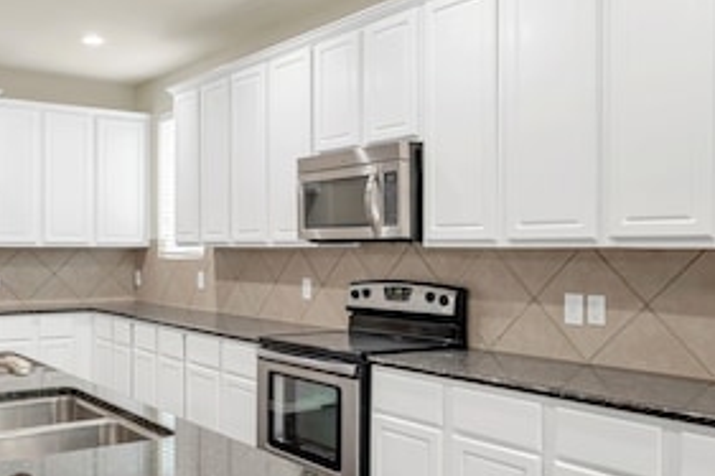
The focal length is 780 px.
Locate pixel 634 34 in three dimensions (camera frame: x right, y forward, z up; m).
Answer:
(0.89, 2.72, 0.67)

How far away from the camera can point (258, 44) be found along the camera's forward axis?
16.7 ft

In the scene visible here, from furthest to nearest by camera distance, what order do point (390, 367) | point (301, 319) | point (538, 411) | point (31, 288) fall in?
point (31, 288), point (301, 319), point (390, 367), point (538, 411)

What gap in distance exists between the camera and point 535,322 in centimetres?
335

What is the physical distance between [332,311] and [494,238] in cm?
151

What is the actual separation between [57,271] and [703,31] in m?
4.84

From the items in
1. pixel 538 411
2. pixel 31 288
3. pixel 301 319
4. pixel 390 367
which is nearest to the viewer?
pixel 538 411

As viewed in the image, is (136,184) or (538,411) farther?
(136,184)

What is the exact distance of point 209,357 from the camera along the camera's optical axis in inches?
170

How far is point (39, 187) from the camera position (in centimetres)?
551

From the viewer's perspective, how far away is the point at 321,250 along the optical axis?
14.9ft

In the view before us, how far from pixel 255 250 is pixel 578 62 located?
8.92ft

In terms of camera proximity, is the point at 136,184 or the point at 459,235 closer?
the point at 459,235

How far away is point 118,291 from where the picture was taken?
6.24 meters

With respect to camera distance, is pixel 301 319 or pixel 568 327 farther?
pixel 301 319

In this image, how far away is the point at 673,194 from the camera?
2.60 m

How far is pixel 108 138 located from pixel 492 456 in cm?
423

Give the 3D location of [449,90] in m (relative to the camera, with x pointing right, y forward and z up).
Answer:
(0.36, 3.34, 0.61)

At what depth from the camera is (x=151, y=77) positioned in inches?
241

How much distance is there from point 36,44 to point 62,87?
922mm

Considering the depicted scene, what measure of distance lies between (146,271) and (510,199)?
390cm

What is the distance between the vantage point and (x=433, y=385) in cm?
294

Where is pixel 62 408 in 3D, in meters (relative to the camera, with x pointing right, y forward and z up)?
(-0.88, 2.24, -0.51)
